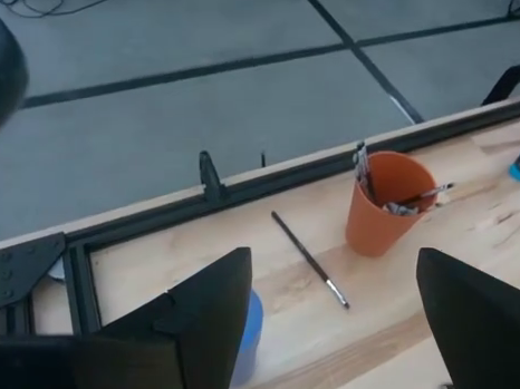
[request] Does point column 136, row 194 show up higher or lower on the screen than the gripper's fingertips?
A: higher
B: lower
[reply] A
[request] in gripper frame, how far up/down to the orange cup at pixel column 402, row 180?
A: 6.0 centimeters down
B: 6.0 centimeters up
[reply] A
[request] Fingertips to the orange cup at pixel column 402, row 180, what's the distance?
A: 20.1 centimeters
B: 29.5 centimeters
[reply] B
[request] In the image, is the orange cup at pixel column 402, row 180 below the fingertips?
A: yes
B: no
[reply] B
